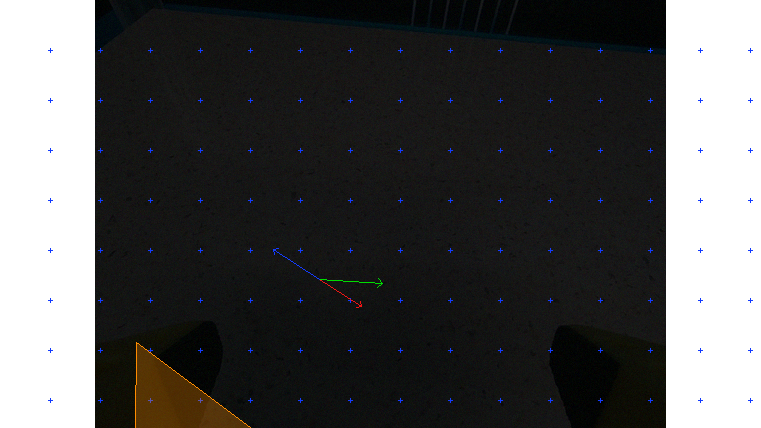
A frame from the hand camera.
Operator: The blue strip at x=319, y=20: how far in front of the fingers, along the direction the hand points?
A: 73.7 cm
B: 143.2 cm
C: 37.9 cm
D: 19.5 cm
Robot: C: 37.9 cm
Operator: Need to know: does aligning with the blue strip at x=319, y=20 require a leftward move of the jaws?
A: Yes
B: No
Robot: A: Yes
